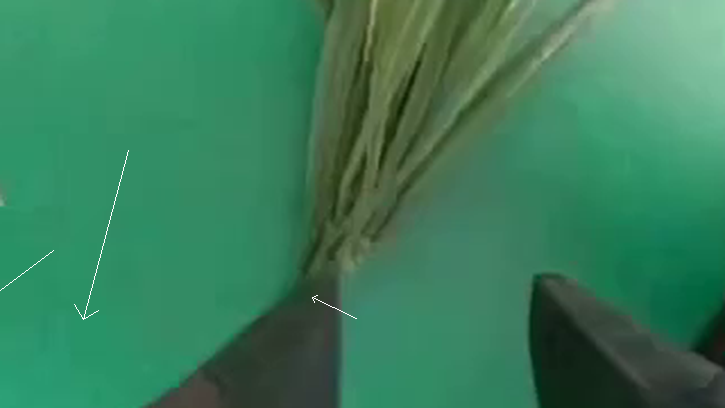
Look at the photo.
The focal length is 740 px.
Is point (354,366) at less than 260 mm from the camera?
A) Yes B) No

A

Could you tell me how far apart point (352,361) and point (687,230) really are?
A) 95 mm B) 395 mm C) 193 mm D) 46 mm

A

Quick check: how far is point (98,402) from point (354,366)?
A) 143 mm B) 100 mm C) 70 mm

C

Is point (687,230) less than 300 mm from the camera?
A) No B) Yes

B

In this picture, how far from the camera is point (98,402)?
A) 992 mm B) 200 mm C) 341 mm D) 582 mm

B

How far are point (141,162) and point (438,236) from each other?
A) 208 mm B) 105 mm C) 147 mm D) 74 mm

D

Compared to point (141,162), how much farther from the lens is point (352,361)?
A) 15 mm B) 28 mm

B

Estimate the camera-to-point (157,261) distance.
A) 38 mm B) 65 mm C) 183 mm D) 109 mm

C

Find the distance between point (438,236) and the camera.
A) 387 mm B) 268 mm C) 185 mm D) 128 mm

C

